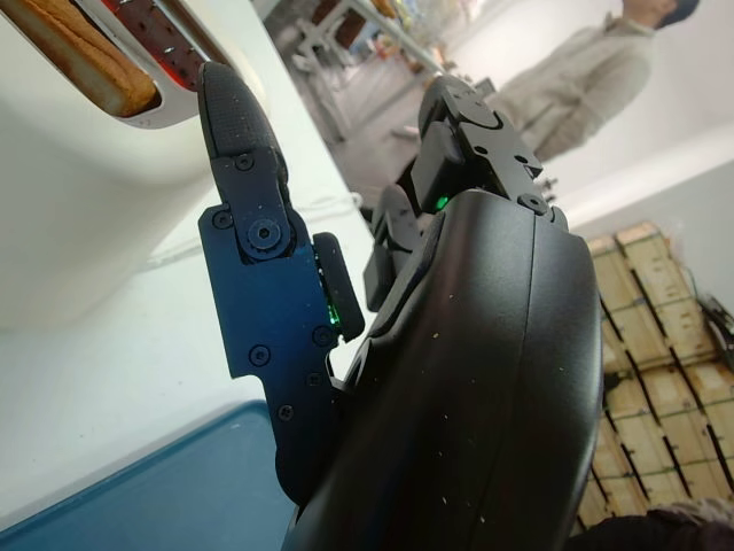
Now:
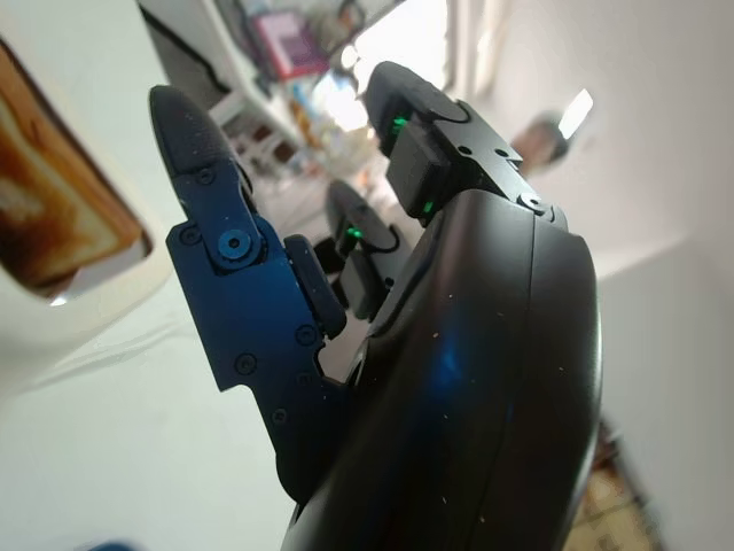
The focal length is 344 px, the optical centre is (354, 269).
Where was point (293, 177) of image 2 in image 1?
[359, 63]
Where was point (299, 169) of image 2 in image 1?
[367, 51]
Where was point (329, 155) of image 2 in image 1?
[403, 21]
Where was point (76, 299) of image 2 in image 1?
[166, 131]
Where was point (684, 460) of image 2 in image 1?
out of view
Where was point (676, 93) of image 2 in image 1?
out of view
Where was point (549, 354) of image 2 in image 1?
on the gripper
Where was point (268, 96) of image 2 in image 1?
out of view
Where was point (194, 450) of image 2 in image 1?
hidden
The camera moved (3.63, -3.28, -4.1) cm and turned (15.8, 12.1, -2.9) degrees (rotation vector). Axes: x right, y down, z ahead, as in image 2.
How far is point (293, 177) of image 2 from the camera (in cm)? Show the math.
In image 1: (359, 63)
Lens distortion: small
With the camera's turn undone = (359, 63) rotated by (-15.8, -12.1, 2.9) degrees = (296, 173)
Parallax in y = 173 - 177 = -4 px, too small to triangulate
Depth ≈ 302.7 cm
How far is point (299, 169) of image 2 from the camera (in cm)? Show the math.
In image 1: (367, 51)
Lens distortion: small
With the camera's turn undone = (367, 51) rotated by (-15.8, -12.1, 2.9) degrees = (304, 164)
Parallax in x = 304 - 299 = 5 px, too small to triangulate
Depth ≈ 310.6 cm
